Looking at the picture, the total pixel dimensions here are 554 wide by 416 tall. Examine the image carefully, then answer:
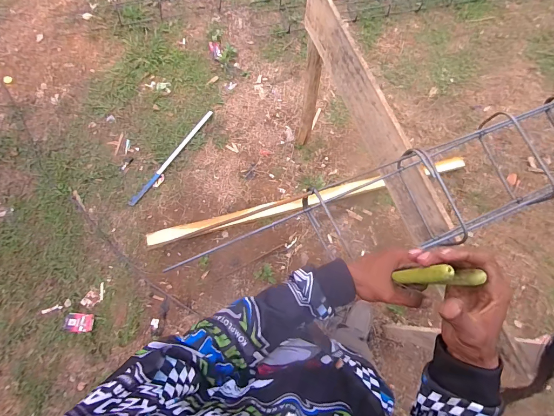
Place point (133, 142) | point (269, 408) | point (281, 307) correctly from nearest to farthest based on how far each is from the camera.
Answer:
point (269, 408) → point (281, 307) → point (133, 142)

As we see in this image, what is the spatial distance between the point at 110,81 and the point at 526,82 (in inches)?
87.16

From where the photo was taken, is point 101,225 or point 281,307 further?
point 101,225

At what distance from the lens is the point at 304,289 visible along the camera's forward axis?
0.416m

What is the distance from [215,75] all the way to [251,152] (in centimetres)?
50.6

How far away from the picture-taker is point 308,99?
122.5cm

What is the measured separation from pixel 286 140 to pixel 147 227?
30.96 inches

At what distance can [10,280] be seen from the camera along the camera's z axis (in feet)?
4.475

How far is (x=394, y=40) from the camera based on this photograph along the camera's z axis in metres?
1.778

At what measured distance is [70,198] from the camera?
4.859ft

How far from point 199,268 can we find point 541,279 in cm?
160.6

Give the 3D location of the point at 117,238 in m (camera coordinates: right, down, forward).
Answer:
(-0.714, 0.137, 1.433)

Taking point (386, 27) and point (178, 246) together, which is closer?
point (178, 246)

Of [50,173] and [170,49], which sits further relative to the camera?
[170,49]

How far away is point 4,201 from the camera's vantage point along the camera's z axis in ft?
4.774

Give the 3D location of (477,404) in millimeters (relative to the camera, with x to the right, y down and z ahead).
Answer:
(209, 205, 333)

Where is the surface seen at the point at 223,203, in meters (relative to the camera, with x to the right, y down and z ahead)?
(-0.243, -0.021, 1.455)

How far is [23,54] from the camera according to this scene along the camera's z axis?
166.6 cm

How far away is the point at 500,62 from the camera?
1.769 metres

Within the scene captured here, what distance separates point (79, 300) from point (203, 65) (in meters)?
1.297

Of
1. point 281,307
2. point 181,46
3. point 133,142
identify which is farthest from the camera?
point 181,46

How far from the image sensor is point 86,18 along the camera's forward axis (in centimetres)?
171.1

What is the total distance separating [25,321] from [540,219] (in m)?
2.410
